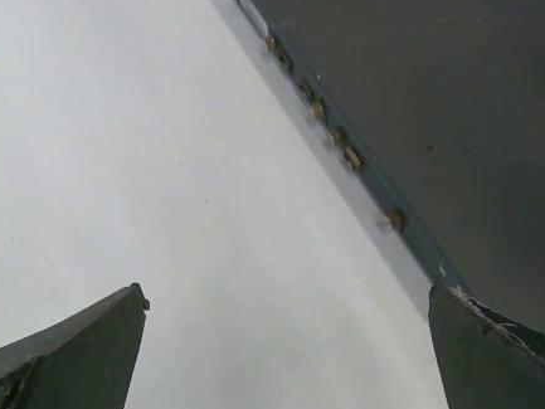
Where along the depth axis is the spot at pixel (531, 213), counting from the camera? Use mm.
Depth: 267 millimetres.

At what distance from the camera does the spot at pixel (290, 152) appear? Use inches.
Around 13.5 inches.

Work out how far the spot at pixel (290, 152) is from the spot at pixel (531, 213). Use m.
0.157 metres

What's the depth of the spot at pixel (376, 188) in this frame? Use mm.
Roughly 299 millimetres from the viewpoint.

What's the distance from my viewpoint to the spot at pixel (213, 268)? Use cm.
About 31.1 centimetres from the camera.

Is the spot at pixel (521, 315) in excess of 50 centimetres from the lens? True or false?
false

